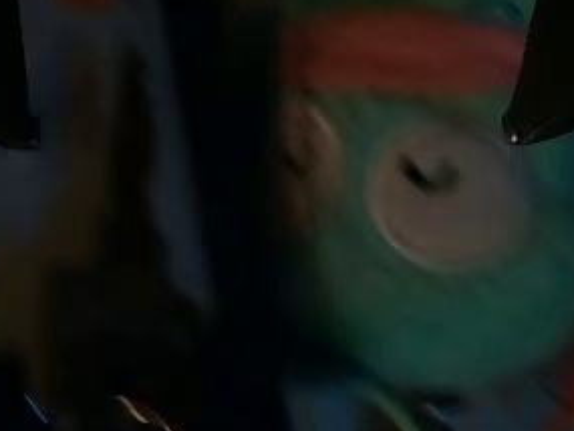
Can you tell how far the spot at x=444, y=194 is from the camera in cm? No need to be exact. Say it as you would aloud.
fourteen centimetres
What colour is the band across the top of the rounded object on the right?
The band is a dull red.
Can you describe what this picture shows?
A dark, blurry close-up shows a rounded green shape with pale round patches and a band across its top, with dark gripper tips at the left and right edges.
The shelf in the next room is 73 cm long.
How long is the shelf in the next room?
73 cm
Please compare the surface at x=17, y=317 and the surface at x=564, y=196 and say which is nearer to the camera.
the surface at x=17, y=317
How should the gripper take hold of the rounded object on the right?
Approach it slowly and close the jaws gently, since the view is too dark and blurry to tell how firm it is.
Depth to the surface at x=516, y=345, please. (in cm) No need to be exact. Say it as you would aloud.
fifteen centimetres
